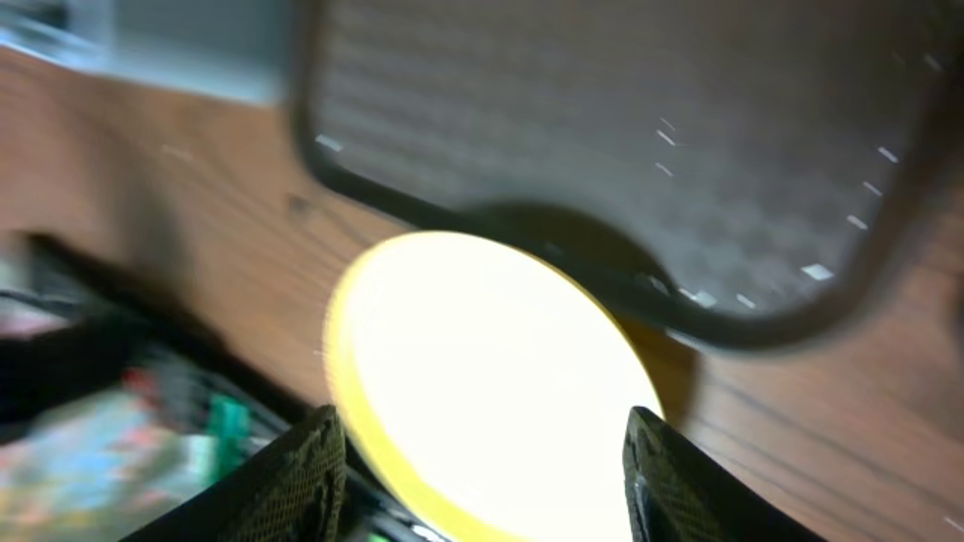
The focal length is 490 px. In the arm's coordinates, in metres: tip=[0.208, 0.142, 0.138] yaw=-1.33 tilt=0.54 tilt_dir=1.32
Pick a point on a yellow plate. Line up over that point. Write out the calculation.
Yellow plate: at (490, 381)
Where the gripper would land: (629, 293)
Offset right in the image ≈ -0.068 m
Offset up in the image ≈ -0.055 m
Image right, in the arm's axes = (cos(yaw), sin(yaw)) = (cos(-1.33), sin(-1.33)) = (0.238, -0.971)
Image up, in the arm's axes = (-sin(yaw), cos(yaw)) = (0.971, 0.238)
Move = offset right × image right + offset up × image up = -0.068 × (0.238, -0.971) + (-0.055) × (0.971, 0.238) = (-0.070, 0.053) m
Target = tip + move = (0.208, 0.142) + (-0.070, 0.053) = (0.138, 0.195) m
Length of the move = √((-0.070)² + 0.053²) = 0.088 m
Lined up to begin with (within 0.02 m)? 0.088 ≥ 0.02, so no
